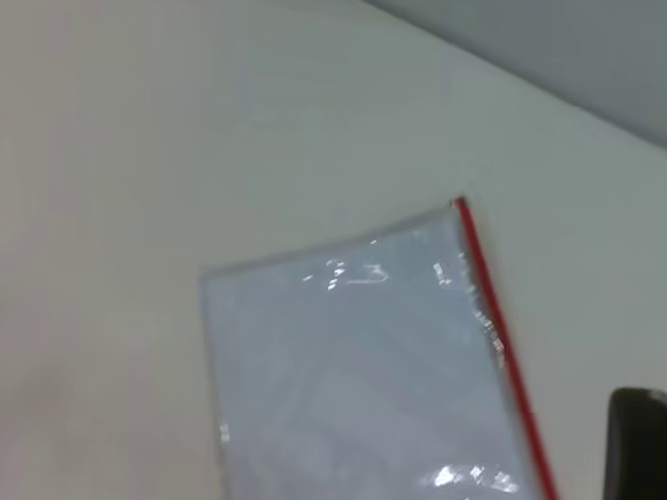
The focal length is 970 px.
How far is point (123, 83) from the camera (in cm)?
92.4
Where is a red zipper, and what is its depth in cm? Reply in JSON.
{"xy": [511, 363], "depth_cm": 76.2}
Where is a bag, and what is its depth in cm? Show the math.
Pixel: (365, 405)
Edge pixels: (224, 468), (523, 379)
Size in pixels = sqrt((523 - 224)**2 + (468 - 379)**2) = 312 px
Actual size ~ 23.5 cm
Depth = focal length * actual size / size in pixels = 970 * 23.5 / 312 = 73.1 cm
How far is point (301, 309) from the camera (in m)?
0.791
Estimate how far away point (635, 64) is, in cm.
81.3
